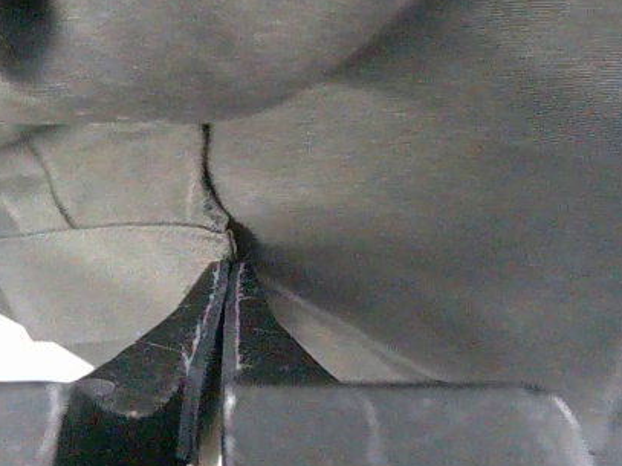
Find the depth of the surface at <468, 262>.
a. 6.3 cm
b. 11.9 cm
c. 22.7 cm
b
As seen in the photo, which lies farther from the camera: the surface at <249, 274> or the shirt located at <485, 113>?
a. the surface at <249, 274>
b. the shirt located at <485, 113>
a
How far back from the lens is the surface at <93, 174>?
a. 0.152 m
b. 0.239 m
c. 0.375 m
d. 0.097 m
a
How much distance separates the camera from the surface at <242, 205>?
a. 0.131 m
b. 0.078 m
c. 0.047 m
a
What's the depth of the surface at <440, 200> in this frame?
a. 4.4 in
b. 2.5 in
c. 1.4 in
a
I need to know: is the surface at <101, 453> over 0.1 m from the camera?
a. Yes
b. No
b
